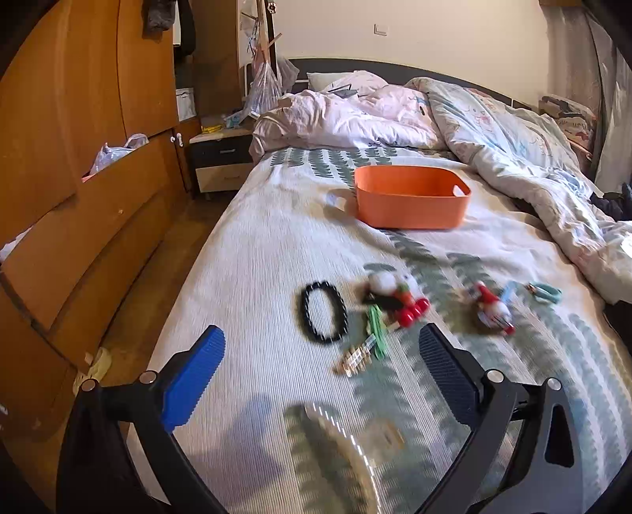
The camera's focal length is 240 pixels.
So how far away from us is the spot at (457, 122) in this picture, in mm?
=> About 734 mm
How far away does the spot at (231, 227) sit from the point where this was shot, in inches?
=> About 15.9 in
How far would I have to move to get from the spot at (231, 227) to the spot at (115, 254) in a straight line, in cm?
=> About 60.0 cm
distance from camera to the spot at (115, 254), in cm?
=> About 63.3 cm
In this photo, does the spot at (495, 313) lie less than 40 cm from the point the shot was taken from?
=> Yep
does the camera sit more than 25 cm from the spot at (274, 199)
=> Yep
